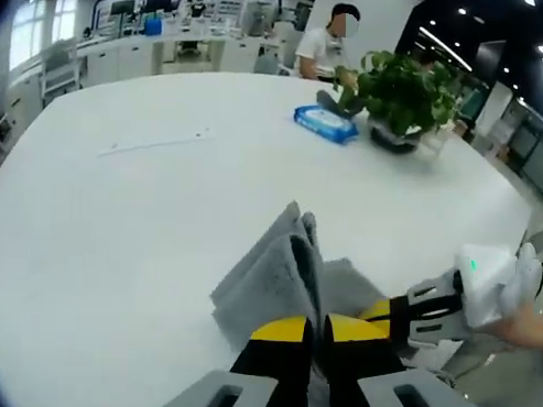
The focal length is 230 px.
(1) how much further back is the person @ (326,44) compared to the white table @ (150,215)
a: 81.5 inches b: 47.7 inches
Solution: b
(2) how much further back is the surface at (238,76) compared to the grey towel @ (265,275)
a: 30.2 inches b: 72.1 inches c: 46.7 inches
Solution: a
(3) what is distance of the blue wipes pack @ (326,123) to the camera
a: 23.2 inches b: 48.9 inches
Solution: a
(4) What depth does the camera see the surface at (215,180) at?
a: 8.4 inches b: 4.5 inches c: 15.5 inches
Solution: c
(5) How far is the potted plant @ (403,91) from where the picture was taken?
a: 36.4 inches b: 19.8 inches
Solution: b
